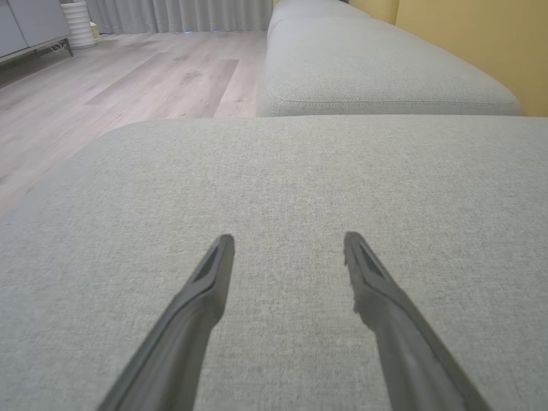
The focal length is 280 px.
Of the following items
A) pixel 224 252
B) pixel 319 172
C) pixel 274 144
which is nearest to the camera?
pixel 224 252

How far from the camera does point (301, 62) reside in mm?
660

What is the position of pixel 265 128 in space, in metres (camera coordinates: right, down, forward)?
(-0.010, -0.096, 0.355)

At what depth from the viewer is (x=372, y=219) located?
0.684 ft

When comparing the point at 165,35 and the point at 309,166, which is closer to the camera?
the point at 309,166

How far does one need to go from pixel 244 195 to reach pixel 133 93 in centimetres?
171.4

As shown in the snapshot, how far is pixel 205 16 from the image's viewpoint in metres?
3.13

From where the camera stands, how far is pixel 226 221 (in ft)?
0.71

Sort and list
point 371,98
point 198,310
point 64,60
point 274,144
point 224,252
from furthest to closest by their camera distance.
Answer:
point 64,60 → point 371,98 → point 274,144 → point 224,252 → point 198,310

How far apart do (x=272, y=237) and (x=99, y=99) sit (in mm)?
1771

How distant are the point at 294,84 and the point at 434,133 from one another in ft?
1.13

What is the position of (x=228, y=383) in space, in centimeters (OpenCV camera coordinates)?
(-2.3, 8.9, 13.5)

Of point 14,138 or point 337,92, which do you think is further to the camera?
point 14,138

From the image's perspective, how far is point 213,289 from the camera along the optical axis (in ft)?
0.26

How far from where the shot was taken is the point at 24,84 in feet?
6.08

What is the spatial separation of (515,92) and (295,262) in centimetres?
75.0

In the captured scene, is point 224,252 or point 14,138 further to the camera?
point 14,138

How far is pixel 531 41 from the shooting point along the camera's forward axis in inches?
22.35

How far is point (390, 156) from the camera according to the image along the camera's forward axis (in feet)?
0.91

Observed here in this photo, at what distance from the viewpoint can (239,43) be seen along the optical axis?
265.5cm

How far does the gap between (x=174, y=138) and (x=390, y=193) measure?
0.26 metres

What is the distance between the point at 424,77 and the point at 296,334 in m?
0.62

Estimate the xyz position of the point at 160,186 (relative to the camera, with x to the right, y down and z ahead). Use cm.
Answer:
(-10.4, -1.7, 26.3)
